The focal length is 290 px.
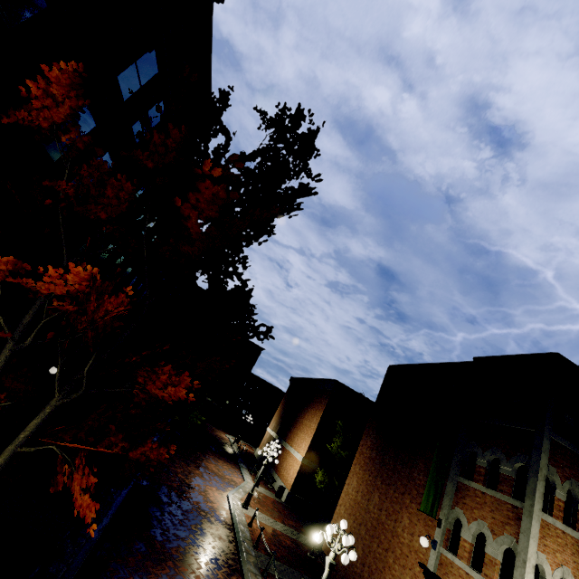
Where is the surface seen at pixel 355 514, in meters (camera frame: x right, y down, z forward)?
(3.51, 12.02, 15.48)

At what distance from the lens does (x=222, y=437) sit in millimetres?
36438

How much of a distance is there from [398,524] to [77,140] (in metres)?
17.2

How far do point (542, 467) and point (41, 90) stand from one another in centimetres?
1527

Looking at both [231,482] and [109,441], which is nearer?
[109,441]

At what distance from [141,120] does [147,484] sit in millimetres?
15539

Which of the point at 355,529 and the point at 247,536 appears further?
the point at 355,529

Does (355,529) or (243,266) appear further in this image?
(355,529)

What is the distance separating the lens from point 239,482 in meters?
22.1

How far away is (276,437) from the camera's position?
1276 inches

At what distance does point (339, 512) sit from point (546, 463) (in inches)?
455

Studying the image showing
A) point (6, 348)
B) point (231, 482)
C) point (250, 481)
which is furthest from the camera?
point (250, 481)

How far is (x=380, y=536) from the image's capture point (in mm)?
13281

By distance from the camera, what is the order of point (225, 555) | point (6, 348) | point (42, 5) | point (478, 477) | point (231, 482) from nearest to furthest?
point (6, 348)
point (42, 5)
point (478, 477)
point (225, 555)
point (231, 482)

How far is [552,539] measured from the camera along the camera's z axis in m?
8.90

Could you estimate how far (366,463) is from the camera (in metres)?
16.8

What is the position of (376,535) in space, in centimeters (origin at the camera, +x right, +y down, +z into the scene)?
(407, 1146, 1351)

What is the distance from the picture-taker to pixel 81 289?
4.50m

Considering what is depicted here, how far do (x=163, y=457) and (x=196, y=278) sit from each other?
28020 millimetres

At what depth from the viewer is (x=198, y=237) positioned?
5.43 m

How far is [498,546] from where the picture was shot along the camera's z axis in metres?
9.23

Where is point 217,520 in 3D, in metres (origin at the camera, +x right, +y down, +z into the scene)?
(-3.54, 11.38, 14.26)

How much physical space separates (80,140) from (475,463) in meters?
15.8
